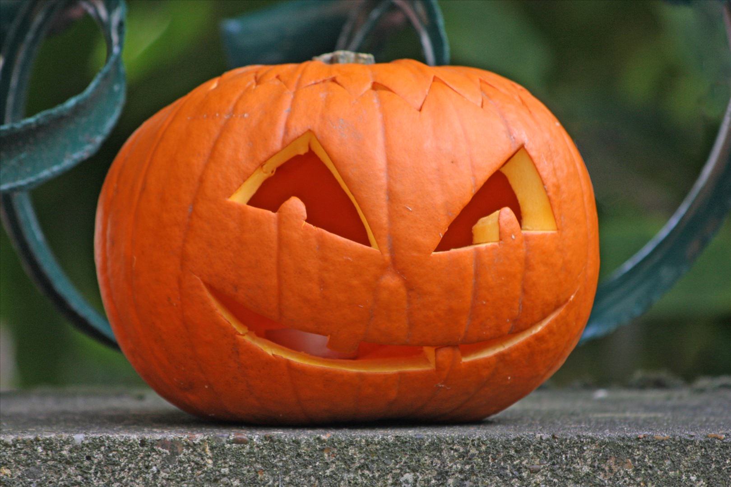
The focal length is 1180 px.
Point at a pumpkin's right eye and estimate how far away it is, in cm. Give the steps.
Position in the image: (309, 187)
Endpoints: (262, 164), (377, 246)
Size in the image = √((377 − 262)² + (246 − 164)²) = 141 px
Real size ≈ 7.6 cm
Depth = focal length × real size / size in the image = 1180 × 7.6 / 141 = 63.6 cm
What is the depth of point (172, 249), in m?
0.629
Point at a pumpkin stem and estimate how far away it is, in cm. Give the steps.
Position in the image: (345, 57)
Endpoints: (312, 57), (375, 60)
Size in the image = √((375 − 312)² + (60 − 57)²) = 63 px
Real size ≈ 3.8 cm
Depth = focal length × real size / size in the image = 1180 × 3.8 / 63 = 71.2 cm
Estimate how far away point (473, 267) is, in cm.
62.3
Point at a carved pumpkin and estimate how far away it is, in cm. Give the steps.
Position in the image: (347, 246)
Endpoints: (99, 253), (596, 235)
Size in the image = √((596 − 99)² + (253 − 235)²) = 497 px
Real size ≈ 26.7 cm
Depth = focal length × real size / size in the image = 1180 × 26.7 / 497 = 63.4 cm
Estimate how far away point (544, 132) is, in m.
0.667
